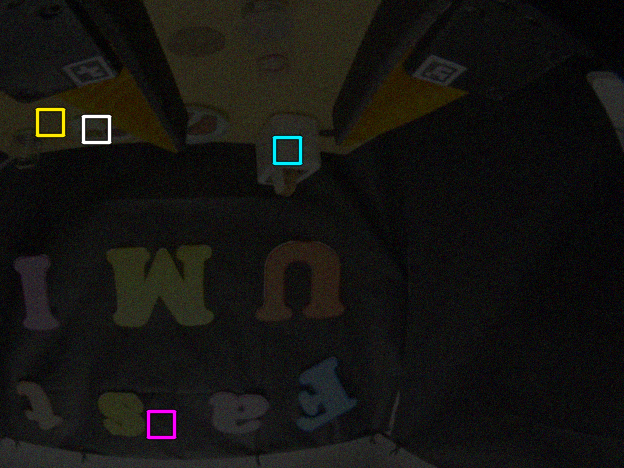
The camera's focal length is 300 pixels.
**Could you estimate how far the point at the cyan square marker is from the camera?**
63.7 cm

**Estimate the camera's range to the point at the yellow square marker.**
45.3 cm

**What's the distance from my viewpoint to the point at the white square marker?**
54.9 cm

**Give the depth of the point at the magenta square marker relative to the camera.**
77.2 cm

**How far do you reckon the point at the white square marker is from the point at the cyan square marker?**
46.5 cm

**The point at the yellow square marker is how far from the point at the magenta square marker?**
114.4 cm

